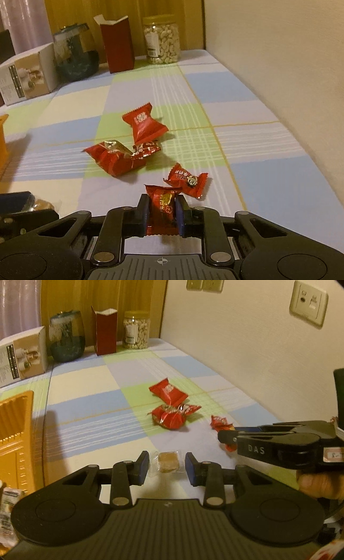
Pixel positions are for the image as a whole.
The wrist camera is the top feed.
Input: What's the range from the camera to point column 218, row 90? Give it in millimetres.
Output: 373 mm
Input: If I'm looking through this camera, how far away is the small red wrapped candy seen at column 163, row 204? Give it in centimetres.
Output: 12.9 cm
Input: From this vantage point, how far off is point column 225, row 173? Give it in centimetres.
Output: 21.5 cm
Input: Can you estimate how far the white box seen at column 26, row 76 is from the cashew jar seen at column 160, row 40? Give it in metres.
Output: 0.390 m
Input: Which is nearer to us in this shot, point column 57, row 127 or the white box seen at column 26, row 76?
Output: point column 57, row 127
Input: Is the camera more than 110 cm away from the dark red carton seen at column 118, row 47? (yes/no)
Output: no
